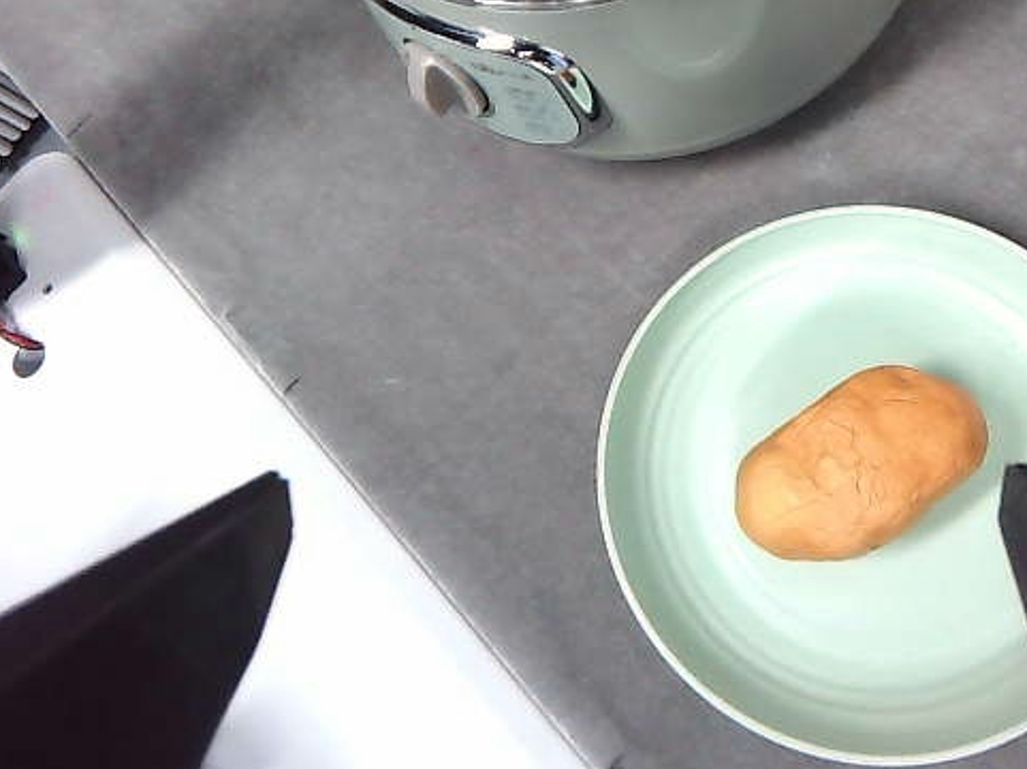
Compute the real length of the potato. 9.1 cm
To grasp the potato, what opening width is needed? 5.0 cm
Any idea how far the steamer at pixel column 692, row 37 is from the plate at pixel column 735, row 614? 21.5 cm
